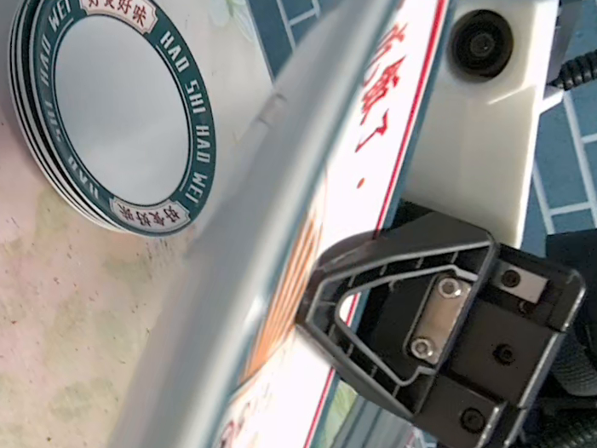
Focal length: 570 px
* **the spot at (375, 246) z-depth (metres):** 0.18
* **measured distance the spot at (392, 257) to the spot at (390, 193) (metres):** 0.02
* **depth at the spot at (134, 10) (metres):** 0.41
